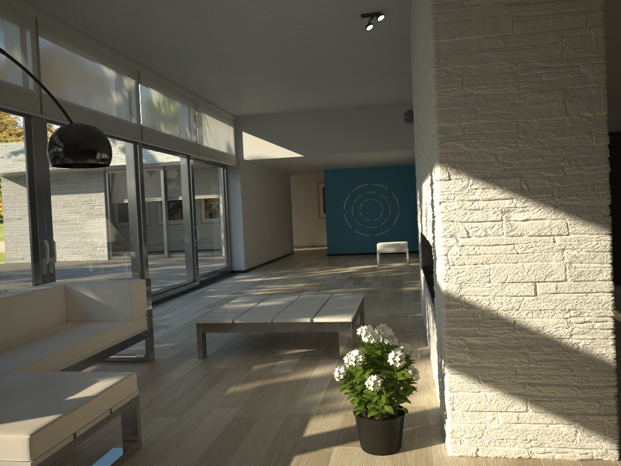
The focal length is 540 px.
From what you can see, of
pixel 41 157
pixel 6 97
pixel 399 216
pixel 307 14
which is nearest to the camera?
pixel 6 97

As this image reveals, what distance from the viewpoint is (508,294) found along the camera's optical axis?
231 cm

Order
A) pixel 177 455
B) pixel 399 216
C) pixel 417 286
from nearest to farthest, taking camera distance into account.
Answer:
pixel 177 455 < pixel 417 286 < pixel 399 216

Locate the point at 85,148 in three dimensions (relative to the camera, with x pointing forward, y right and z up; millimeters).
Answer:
(2403, -1004, 347)

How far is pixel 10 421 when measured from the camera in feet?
6.60

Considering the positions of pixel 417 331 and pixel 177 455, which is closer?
pixel 177 455

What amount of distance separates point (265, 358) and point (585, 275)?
2543 mm

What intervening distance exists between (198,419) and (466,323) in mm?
1562

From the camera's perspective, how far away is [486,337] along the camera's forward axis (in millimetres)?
2327

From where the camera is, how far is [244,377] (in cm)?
367

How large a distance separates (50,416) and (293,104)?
804cm

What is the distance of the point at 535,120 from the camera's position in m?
2.27

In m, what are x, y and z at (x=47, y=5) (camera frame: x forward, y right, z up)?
(4.77, -2.33, 1.96)

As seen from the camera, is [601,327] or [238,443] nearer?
[601,327]

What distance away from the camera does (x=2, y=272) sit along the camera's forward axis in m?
4.39

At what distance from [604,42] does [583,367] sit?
4.46 feet

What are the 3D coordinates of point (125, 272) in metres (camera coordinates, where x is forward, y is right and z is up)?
(6.31, -2.17, -0.55)

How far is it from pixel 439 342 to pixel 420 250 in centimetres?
298

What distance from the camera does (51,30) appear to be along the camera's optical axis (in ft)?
16.5

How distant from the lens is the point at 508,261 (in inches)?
90.8

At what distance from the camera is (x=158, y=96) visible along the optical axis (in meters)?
7.20

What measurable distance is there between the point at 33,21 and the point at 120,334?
118 inches

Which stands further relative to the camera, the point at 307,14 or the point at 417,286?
the point at 417,286
